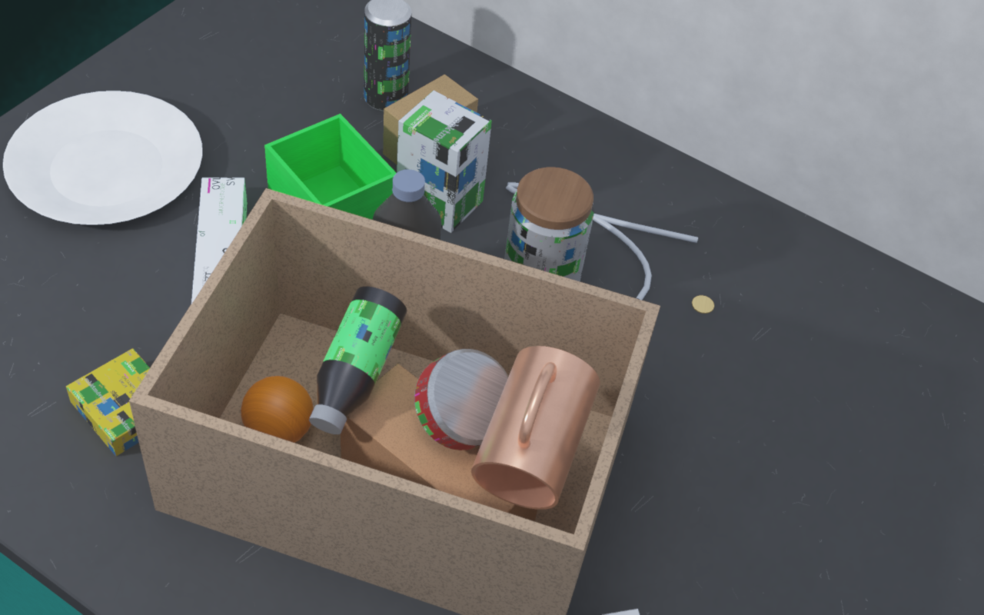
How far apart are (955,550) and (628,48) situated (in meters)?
0.655

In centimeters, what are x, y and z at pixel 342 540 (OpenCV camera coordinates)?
(-12.7, 19.7, 105.8)

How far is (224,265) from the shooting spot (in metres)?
1.098

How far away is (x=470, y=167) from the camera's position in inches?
52.43

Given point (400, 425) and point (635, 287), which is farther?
point (635, 287)

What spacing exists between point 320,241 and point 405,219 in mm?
83

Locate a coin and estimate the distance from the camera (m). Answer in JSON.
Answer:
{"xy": [703, 304], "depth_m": 1.339}

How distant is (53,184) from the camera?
4.493ft

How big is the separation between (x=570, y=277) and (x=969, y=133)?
1.400 feet

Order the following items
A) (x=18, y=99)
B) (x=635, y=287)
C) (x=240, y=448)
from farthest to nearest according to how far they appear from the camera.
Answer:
(x=18, y=99), (x=635, y=287), (x=240, y=448)

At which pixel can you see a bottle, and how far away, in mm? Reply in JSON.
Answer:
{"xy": [356, 357], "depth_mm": 1093}

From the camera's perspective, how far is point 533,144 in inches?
58.32

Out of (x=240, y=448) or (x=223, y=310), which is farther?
(x=223, y=310)

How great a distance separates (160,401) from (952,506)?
747 mm

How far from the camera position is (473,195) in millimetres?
1379

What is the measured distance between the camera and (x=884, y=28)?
4.062 feet

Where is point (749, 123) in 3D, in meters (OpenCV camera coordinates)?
(0.290, -0.208, 1.409)

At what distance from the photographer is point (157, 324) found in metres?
1.264

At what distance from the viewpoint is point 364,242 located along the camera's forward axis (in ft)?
3.800
